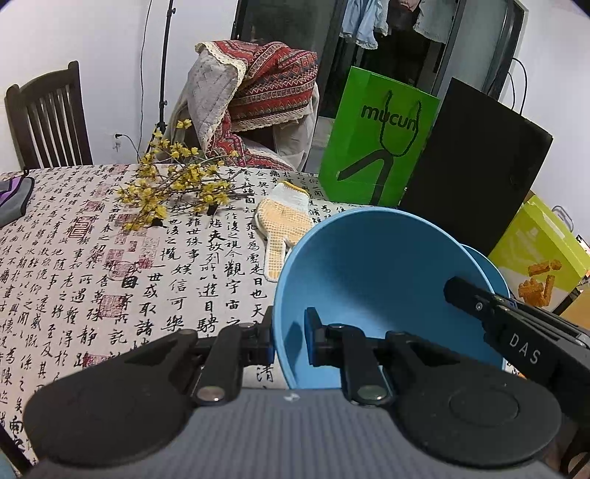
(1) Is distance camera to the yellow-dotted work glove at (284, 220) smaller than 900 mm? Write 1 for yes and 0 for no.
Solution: 1
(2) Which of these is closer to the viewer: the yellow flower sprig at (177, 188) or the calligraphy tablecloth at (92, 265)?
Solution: the calligraphy tablecloth
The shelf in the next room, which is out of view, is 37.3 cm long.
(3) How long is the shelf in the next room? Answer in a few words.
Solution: 37.3 cm
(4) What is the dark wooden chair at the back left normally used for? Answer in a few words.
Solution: Sitting on
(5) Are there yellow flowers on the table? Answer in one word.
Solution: Yes
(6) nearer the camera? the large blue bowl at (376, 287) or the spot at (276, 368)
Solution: the large blue bowl at (376, 287)
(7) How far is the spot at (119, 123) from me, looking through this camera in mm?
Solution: 1290 mm
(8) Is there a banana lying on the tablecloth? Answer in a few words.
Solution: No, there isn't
